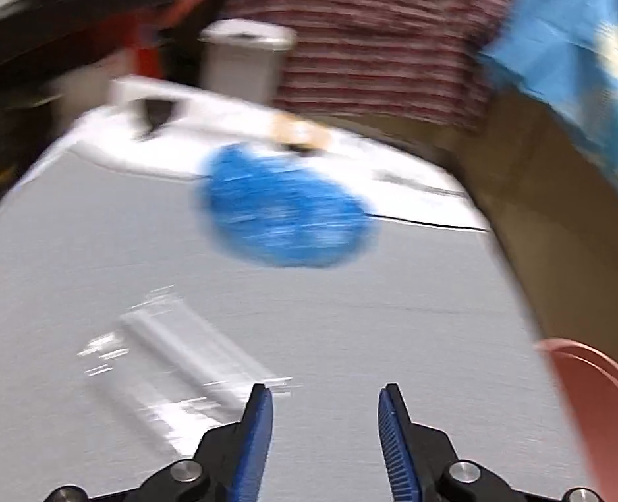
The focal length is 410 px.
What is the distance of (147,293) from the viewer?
0.807 ft

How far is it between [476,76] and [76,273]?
1.15m

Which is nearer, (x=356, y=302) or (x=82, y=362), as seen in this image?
(x=82, y=362)

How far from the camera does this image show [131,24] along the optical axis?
628 millimetres

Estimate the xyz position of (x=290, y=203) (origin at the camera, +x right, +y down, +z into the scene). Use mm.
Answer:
(-15, -38, 325)

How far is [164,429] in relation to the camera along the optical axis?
181mm

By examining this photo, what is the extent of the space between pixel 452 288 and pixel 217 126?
29.0 cm

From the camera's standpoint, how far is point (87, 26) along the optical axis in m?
0.35

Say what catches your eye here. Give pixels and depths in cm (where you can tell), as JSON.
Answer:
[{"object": "grey ironing board", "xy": [30, 457], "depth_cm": 14.3}, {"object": "clear plastic wrapper", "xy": [188, 365]}]

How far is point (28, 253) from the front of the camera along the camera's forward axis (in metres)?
0.23

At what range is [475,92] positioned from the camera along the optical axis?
1066 millimetres

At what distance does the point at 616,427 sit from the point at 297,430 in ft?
1.43

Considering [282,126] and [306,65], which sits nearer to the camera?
[282,126]

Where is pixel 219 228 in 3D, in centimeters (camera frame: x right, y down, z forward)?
(-7.0, -1.9, 31.5)

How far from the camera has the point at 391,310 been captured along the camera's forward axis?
29.2 cm

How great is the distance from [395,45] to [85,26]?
2.990ft

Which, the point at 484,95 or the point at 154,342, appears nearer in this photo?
the point at 154,342

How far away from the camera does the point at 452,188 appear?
47.3cm
